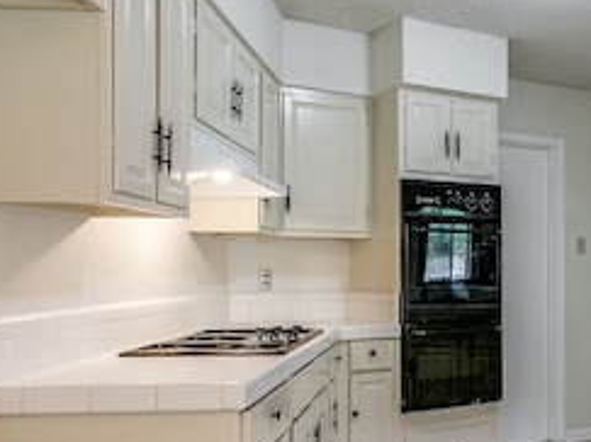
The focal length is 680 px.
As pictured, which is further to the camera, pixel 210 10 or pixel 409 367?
pixel 409 367

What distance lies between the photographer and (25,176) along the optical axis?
6.28 ft

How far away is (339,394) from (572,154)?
2.46 m

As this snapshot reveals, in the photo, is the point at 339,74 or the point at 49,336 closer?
the point at 49,336

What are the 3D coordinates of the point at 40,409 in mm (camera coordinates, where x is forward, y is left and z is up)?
(1866, 583, -464)

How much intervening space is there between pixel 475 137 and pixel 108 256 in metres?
2.00

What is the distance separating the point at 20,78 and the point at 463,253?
7.23 ft

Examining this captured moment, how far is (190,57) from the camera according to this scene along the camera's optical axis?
8.15 ft

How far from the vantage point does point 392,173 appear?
3542mm

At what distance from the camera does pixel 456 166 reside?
3.59 m

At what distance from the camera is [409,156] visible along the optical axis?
3.53 metres

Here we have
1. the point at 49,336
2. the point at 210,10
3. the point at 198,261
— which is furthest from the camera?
the point at 198,261

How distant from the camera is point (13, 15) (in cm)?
192

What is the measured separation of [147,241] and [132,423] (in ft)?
3.66

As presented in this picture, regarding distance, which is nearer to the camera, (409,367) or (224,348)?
(224,348)

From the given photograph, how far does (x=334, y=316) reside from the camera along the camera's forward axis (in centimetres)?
381

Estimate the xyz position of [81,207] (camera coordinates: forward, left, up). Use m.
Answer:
(2.10, 0.55, 0.03)

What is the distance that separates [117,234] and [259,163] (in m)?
0.79

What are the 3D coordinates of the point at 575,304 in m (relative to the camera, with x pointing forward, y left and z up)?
(4.35, -1.91, -0.58)

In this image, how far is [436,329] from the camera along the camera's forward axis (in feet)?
11.2

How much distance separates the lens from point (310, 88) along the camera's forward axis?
3729mm

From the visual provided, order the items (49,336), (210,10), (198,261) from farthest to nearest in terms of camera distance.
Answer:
1. (198,261)
2. (210,10)
3. (49,336)

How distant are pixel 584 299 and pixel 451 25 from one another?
83.6 inches
